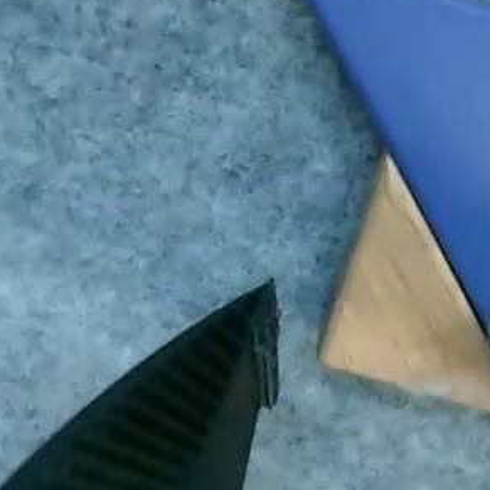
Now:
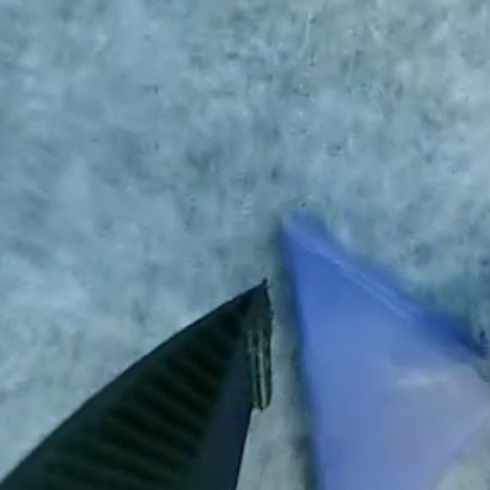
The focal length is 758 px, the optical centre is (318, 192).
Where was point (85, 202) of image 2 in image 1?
out of view
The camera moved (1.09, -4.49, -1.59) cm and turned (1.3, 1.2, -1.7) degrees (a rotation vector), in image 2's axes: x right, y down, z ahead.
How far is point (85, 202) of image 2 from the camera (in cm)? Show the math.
In image 1: out of view, so can't triangulate
Depth ≈ 11.5 cm
